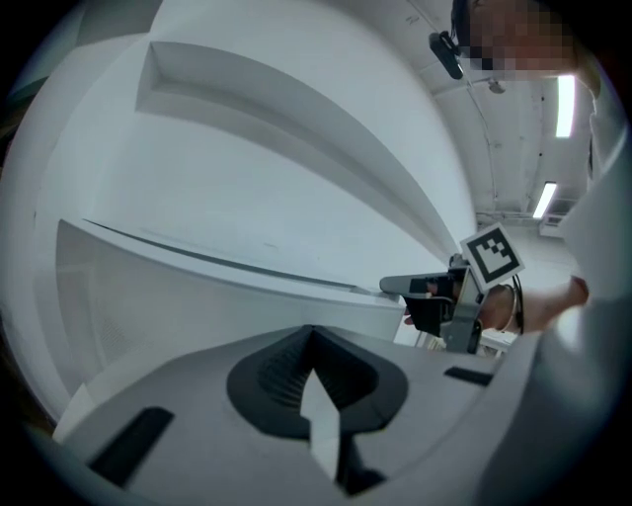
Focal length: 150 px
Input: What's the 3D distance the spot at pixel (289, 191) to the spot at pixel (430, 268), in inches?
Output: 53.0 in
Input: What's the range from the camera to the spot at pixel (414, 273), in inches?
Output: 37.7 in
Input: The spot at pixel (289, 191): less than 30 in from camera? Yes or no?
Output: Yes
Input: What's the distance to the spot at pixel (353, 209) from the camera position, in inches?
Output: 23.2 in
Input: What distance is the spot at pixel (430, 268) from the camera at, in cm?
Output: 113.8 cm
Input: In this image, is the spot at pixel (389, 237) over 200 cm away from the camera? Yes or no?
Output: No
